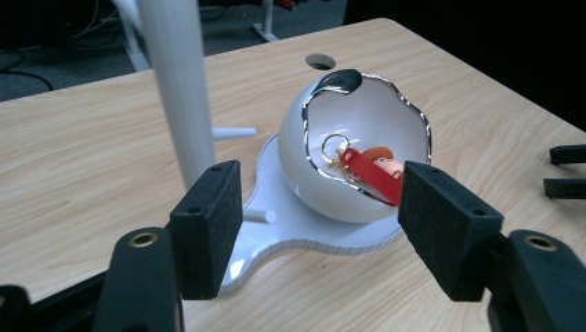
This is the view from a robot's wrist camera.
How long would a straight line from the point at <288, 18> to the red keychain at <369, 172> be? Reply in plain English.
Roughly 2043 millimetres in a straight line.
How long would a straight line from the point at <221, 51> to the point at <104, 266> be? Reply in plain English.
Roughly 1624 millimetres in a straight line.
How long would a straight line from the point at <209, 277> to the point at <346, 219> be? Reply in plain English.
Roughly 179 millimetres in a straight line.
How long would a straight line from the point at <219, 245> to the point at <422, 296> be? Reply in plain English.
Roughly 237 millimetres in a straight line.
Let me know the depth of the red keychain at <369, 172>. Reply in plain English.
I'd say 248 millimetres.
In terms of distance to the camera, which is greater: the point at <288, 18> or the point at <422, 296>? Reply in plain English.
The point at <288, 18> sits farther back.
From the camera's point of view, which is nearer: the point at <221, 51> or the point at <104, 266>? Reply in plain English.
The point at <104, 266> is in front.
